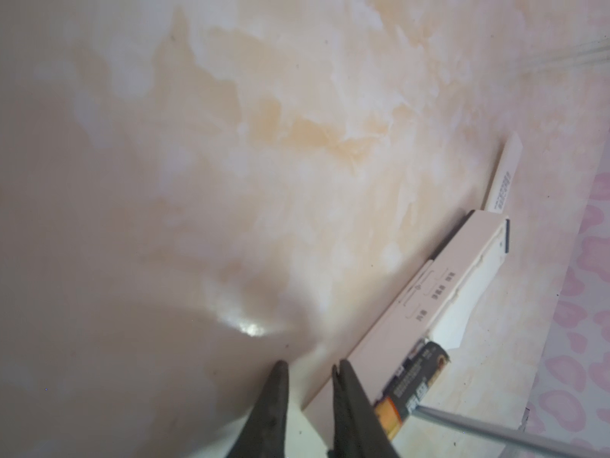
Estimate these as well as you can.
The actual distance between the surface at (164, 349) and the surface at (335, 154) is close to 0.08 m.
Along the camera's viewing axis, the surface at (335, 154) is 0.09 m out.
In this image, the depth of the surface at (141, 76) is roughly 0.06 m.
